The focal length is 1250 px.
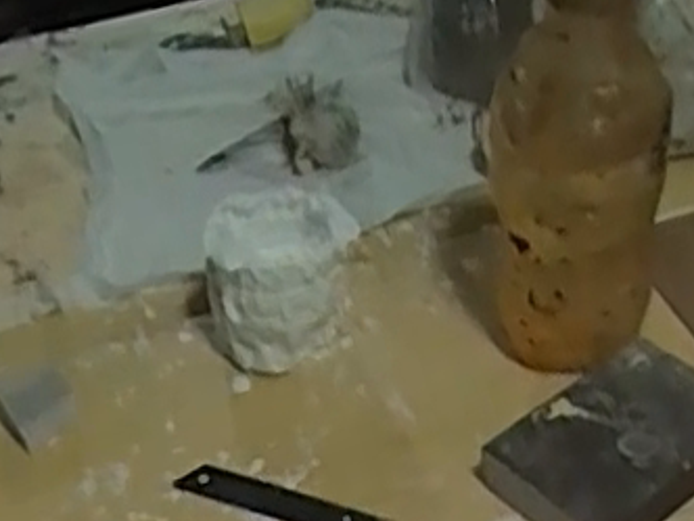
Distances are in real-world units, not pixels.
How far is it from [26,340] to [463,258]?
0.771 ft

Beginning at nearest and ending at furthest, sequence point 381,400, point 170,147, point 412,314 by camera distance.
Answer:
point 381,400, point 412,314, point 170,147

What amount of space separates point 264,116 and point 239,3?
19.1 cm

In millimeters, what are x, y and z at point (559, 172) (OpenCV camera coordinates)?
(86, -35, 510)

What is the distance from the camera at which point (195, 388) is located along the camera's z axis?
0.61m

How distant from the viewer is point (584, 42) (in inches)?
18.96

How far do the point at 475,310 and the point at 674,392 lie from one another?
125 millimetres

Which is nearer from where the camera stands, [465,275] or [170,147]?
[465,275]

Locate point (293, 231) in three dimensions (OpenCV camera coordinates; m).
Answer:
(-0.026, -0.014, 0.621)

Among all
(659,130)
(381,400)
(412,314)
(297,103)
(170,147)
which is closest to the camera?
(659,130)

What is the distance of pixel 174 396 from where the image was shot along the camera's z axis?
0.61 m

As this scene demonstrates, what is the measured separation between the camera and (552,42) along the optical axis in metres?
0.48

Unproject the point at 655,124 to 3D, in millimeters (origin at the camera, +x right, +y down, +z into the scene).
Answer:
(124, -54, 506)

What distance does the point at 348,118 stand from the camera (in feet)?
2.47

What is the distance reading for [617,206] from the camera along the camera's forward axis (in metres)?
0.53

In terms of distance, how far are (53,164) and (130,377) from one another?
0.23m

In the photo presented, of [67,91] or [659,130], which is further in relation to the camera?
[67,91]

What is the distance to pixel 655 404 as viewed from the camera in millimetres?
531

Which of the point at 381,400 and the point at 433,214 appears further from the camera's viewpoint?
the point at 433,214

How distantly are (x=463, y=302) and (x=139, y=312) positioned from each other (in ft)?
0.56

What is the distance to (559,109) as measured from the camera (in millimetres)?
497

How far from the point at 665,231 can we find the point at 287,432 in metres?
0.22

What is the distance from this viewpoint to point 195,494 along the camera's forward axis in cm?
55.5
